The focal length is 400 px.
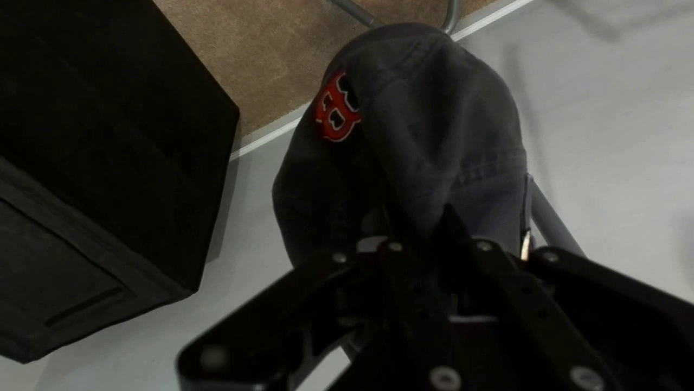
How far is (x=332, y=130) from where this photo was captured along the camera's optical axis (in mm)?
196

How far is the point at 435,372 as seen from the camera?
2.76 inches

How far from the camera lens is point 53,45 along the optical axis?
72.3 cm

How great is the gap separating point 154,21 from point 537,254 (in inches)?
47.16

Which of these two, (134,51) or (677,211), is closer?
(677,211)

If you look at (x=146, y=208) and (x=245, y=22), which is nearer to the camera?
(x=146, y=208)

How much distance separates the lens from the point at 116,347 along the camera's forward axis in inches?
39.39

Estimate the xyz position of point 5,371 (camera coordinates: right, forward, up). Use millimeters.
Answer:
(-889, 1031, -452)

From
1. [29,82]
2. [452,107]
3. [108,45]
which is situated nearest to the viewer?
[452,107]

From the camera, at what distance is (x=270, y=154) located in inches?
49.44

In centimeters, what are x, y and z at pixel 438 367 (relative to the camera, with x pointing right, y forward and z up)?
(1.6, 7.1, -3.1)

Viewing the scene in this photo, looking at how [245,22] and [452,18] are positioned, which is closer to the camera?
[452,18]

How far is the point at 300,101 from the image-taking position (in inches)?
51.54

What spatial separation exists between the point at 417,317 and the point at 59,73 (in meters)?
0.86

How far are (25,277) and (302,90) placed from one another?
0.86 meters

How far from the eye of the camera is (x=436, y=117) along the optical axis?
0.579ft

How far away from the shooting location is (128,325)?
1.04 metres

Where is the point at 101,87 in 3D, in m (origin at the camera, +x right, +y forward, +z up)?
(-0.490, 0.787, 0.216)

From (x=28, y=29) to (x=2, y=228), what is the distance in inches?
13.73

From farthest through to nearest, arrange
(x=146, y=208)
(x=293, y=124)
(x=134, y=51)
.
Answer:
1. (x=293, y=124)
2. (x=134, y=51)
3. (x=146, y=208)

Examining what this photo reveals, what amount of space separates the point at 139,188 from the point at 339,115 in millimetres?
707

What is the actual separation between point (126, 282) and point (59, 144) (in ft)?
0.91

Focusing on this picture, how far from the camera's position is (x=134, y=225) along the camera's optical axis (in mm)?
731
